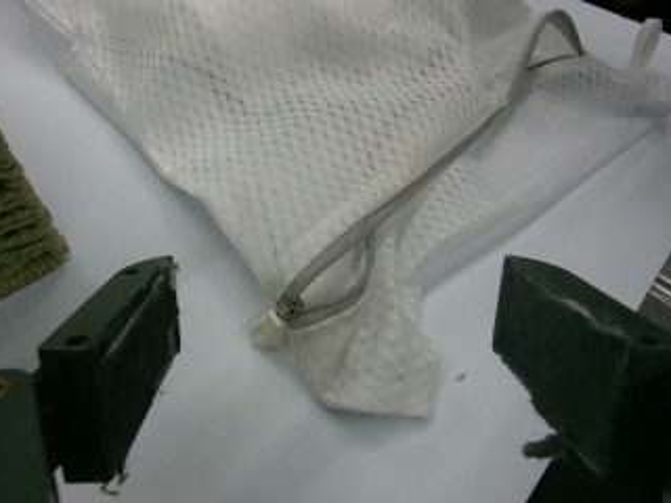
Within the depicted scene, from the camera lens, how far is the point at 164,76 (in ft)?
0.778

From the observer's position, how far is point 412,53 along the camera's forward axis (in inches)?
10.17

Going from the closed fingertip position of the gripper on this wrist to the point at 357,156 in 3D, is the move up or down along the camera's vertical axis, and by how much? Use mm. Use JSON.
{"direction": "up", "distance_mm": 53}

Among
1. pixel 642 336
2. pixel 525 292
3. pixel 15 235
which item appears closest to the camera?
pixel 642 336

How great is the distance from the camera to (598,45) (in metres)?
0.421

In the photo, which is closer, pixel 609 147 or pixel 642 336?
pixel 642 336

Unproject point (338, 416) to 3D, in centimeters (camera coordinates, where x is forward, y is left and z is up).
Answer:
(17.6, -0.1, -6.3)

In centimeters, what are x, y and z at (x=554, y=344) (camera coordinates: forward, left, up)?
(8.2, -3.8, -1.6)

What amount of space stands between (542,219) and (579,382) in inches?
8.21

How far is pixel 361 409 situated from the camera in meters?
0.172

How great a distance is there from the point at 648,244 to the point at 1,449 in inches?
12.22

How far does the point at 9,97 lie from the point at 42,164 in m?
0.062

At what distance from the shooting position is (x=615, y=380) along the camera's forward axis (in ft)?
0.223

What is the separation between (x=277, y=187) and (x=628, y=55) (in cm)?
37.8

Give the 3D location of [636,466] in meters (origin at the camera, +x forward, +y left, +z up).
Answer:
(0.069, -0.043, -0.031)

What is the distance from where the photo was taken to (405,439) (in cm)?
17.5

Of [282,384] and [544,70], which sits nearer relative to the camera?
[282,384]

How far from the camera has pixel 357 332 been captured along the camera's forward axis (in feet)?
0.598

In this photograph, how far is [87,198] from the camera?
0.217 meters

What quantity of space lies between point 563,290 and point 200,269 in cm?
15.8

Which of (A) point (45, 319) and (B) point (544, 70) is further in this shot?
(B) point (544, 70)

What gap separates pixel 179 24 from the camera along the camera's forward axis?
23.4 centimetres

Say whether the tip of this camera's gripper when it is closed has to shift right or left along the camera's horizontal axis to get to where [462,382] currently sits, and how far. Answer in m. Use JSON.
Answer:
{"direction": "right", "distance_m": 0.051}

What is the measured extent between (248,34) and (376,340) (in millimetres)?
173

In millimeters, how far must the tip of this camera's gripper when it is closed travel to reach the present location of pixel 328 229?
76

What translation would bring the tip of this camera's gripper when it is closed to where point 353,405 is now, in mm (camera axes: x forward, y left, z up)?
(58, -5, -50)

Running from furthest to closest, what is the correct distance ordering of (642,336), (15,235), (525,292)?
(15,235)
(525,292)
(642,336)
